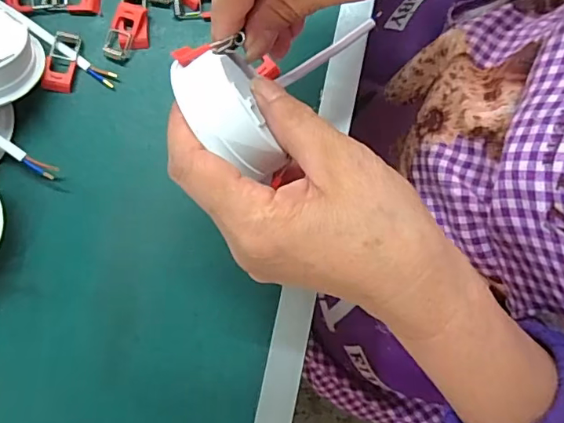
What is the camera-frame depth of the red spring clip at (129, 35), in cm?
31.8
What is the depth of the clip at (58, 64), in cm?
31.7
